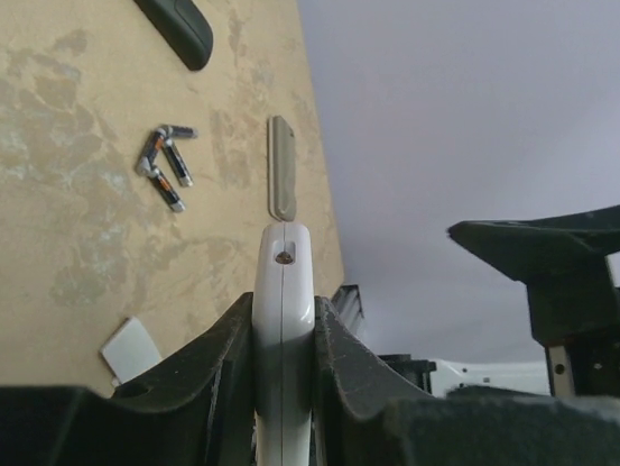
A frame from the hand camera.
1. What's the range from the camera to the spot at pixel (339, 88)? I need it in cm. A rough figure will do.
80 centimeters
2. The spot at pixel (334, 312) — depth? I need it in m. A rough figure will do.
0.12 meters
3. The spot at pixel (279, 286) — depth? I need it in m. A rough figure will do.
0.12 meters
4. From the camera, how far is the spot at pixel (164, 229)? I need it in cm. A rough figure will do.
33 centimeters
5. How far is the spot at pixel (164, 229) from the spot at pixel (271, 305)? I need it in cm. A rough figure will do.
24 centimeters
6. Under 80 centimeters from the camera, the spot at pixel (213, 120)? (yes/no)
yes
